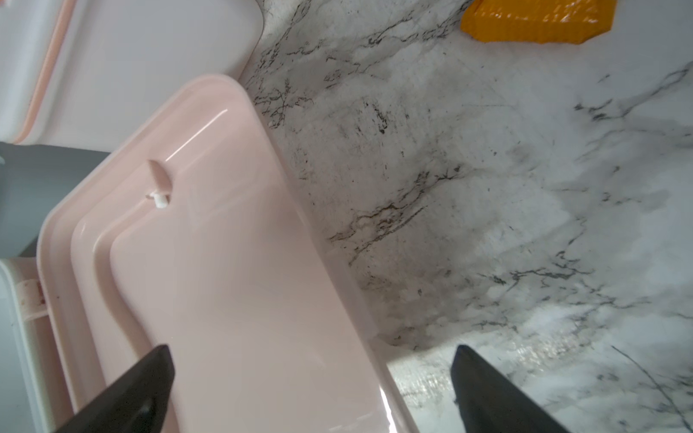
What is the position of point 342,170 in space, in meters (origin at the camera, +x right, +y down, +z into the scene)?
(-0.004, -0.032, 0.214)

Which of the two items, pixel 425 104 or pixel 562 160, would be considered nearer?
pixel 562 160

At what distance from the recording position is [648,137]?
16.2 cm

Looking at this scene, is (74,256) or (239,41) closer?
(74,256)

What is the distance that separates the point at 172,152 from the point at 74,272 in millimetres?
89

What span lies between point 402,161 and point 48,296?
220mm

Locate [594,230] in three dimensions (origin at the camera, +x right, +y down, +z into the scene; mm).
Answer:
(131, 6, 171)

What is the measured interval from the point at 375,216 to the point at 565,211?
10.6 cm

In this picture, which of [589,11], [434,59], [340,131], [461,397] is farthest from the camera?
[340,131]

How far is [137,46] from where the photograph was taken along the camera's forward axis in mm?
156

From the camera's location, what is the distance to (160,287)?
6.28 inches

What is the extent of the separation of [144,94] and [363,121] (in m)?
0.152

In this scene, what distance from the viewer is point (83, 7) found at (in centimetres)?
12.5

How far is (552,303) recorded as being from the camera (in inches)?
7.02

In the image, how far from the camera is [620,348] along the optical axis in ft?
0.559

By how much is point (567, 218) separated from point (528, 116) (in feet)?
0.187

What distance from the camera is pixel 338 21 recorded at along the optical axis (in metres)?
0.211

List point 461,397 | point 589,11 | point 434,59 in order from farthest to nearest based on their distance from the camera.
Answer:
point 434,59 > point 589,11 > point 461,397

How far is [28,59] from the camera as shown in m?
0.119

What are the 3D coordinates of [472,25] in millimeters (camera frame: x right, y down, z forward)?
(73, -105, 174)

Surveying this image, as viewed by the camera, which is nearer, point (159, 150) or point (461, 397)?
point (461, 397)

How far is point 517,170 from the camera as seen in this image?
7.08 inches

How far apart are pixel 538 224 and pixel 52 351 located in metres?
0.278
